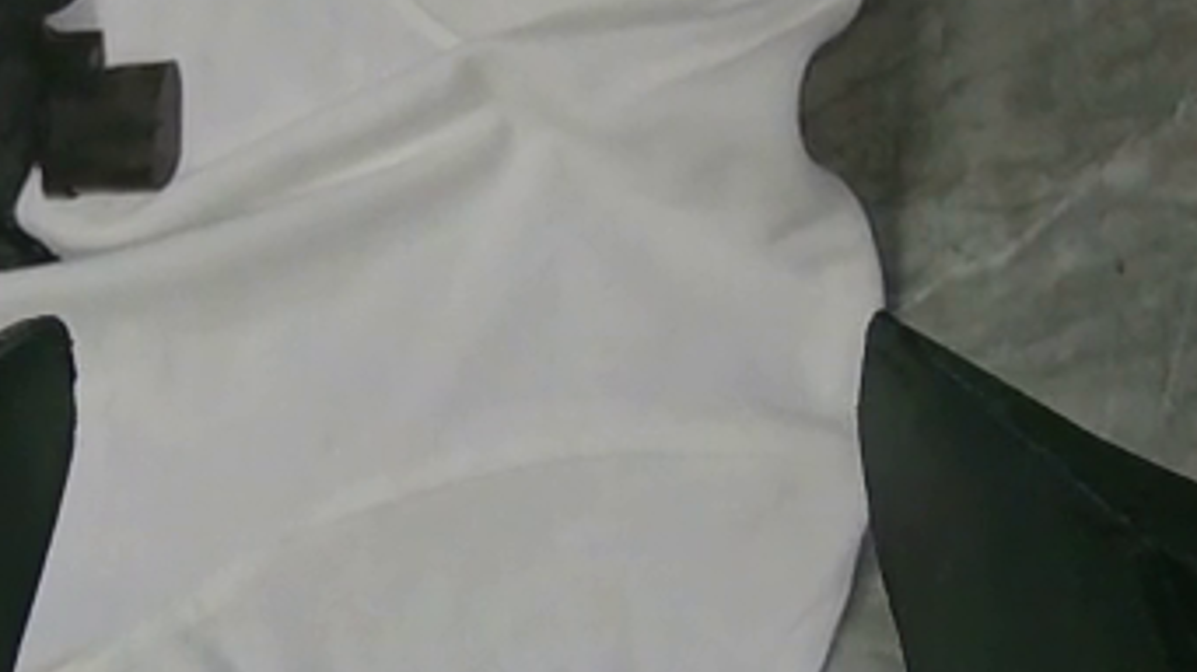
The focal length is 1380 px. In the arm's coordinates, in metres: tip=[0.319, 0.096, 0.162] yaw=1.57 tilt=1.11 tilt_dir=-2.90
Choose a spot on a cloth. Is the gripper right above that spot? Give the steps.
Cloth: pixel (453, 565)
Spot straight below the gripper: (811, 396)
Error right in the picture ≈ -0.081 m
Error up in the picture ≈ -0.037 m
Picture right, in the arm's axes = (cos(yaw), sin(yaw)) = (cos(1.57), sin(1.57)) = (0.001, 1.000)
Picture up, in the arm's axes = (-sin(yaw), cos(yaw)) = (-1.000, 0.001)
Move = error right * picture right + error up * picture up = -0.081 * (0.001, 1.000) + (-0.037) * (-1.000, 0.001) = (0.037, -0.081) m
Target = tip + move = (0.319, 0.096) + (0.037, -0.081) = (0.356, 0.015) m
Length of the move = sqrt(0.037^2 + (-0.081)^2) = 0.089 m
Lined up (within 0.02 m)? 0.089 >= 0.02, so no
